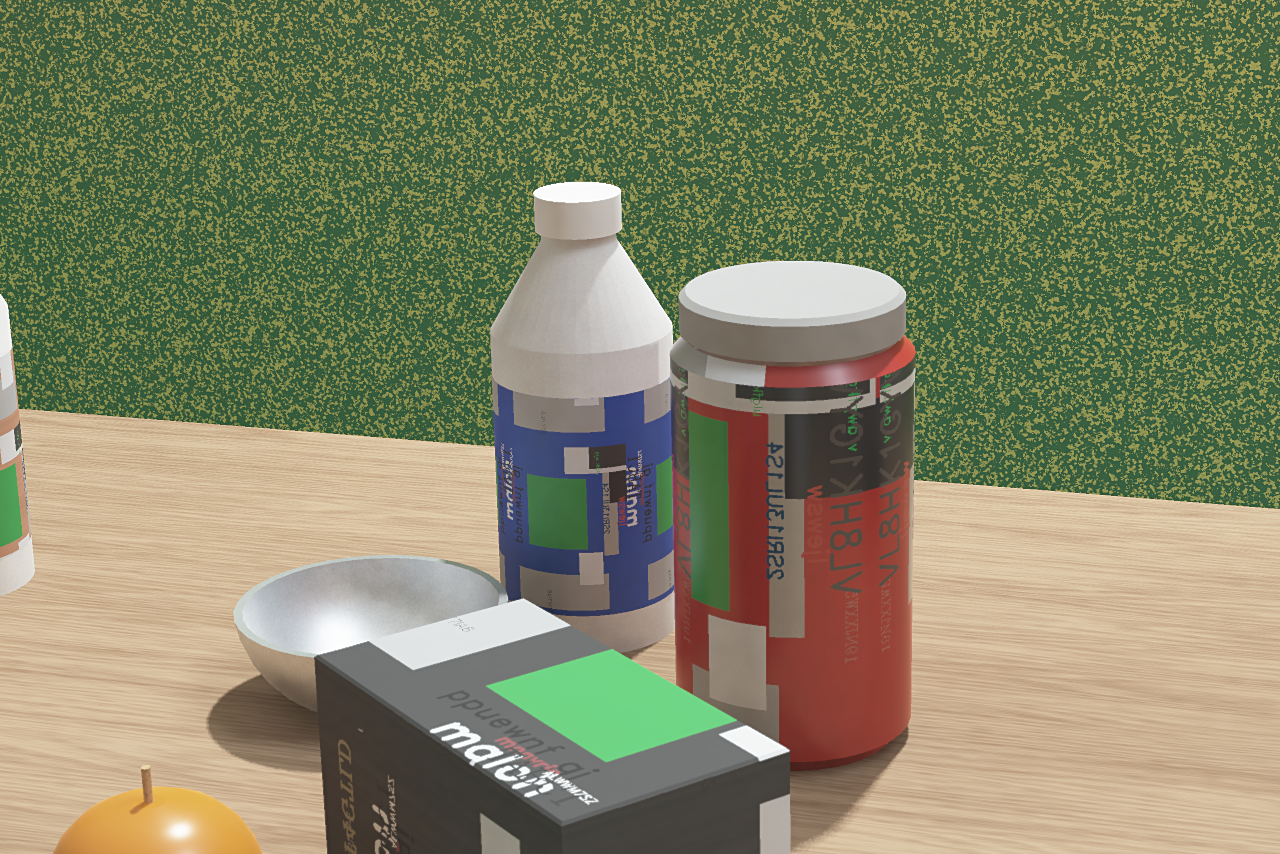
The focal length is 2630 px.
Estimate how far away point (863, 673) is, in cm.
82.0
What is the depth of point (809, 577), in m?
0.804
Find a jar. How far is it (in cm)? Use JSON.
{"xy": [795, 504], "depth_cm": 79.6}
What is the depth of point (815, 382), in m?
0.785
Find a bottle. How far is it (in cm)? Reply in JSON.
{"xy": [585, 428], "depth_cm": 89.4}
